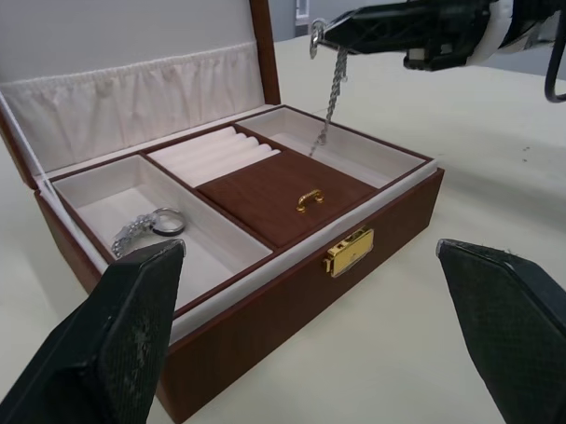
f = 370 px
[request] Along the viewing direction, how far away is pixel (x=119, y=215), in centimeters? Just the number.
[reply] 25.3
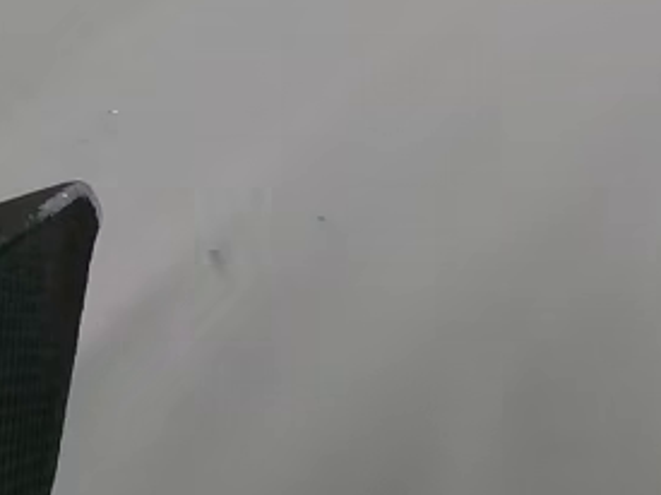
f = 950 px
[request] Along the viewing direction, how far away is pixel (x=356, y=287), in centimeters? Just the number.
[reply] 16.4
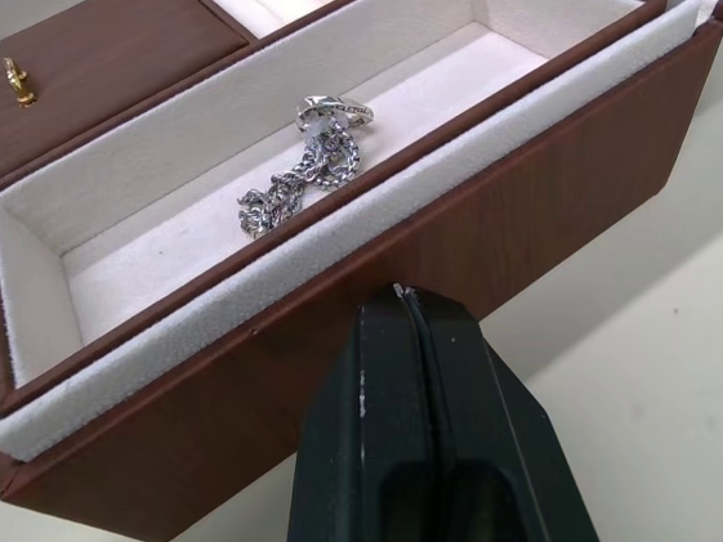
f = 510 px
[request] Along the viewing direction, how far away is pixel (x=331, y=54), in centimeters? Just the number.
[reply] 15.5
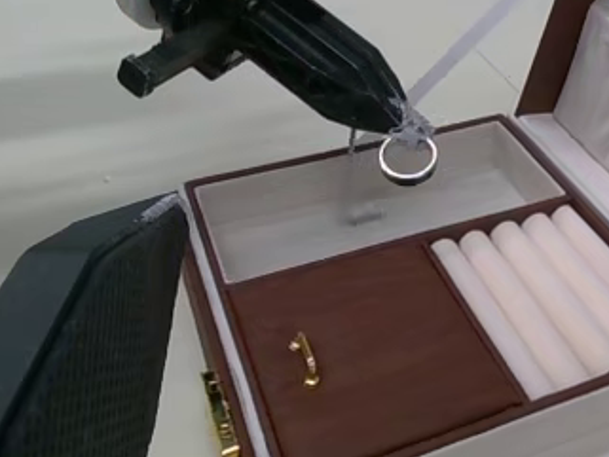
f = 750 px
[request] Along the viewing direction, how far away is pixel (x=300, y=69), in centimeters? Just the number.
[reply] 28.0
